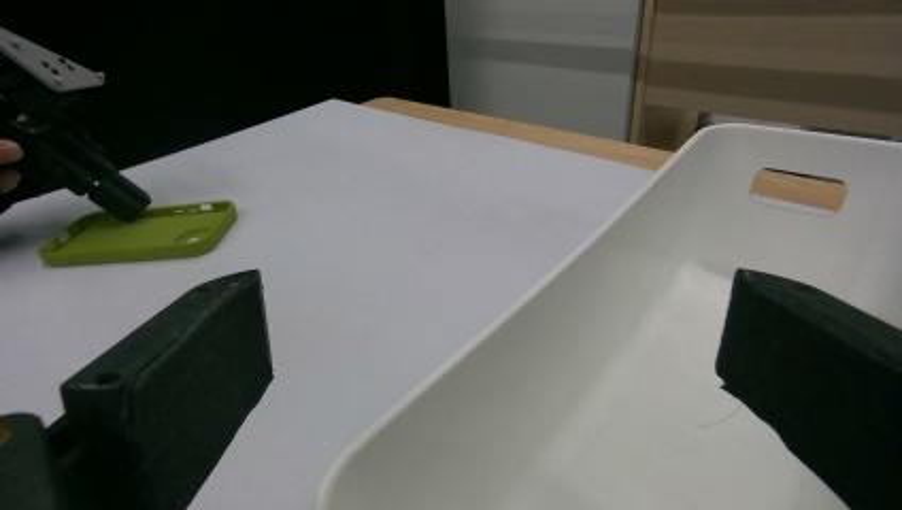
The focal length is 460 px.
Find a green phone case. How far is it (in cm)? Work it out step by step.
Location: (179, 230)
Endpoints: (46, 243), (230, 226)
Span in the image = √((230 - 46)² + (243 - 226)²) = 185 px
True span ≈ 16.2 cm
Depth = focal length × true span / span in the image = 460 × 16.2 / 185 = 40.3 cm
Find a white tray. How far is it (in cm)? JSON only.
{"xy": [575, 415], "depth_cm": 21.5}
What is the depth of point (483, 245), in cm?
34.7
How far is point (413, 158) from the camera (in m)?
0.503
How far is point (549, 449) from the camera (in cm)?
20.3
